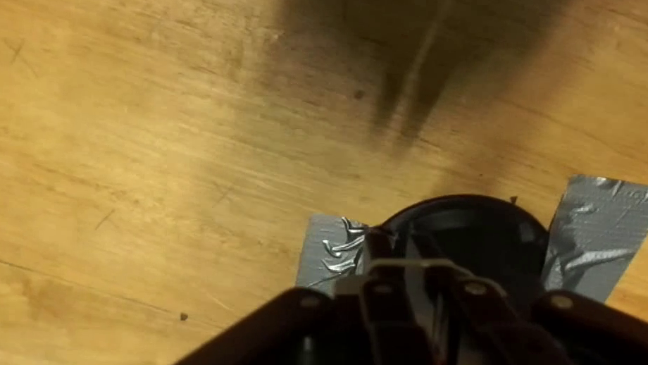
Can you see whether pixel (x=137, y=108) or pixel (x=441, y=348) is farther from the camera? pixel (x=137, y=108)
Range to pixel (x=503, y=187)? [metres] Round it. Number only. 0.25
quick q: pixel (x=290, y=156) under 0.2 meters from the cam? no
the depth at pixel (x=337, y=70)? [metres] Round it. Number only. 0.22
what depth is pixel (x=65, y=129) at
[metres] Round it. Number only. 0.24
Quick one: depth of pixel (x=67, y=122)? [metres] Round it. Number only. 0.24
